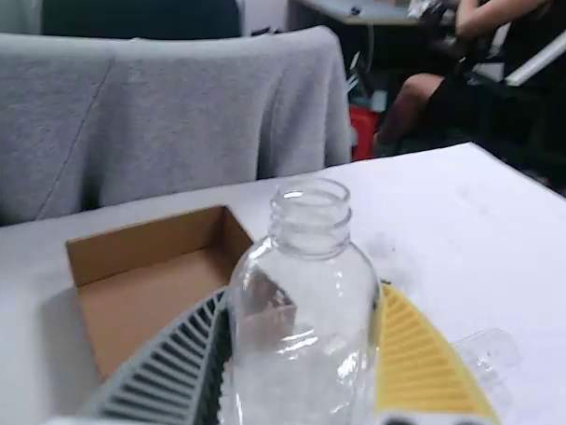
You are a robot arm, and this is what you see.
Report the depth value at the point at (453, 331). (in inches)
15.7
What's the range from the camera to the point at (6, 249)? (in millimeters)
433
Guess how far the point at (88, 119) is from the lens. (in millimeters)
434
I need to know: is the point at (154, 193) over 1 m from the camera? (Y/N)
N
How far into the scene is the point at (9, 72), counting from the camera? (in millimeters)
382
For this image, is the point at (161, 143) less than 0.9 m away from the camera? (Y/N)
Y
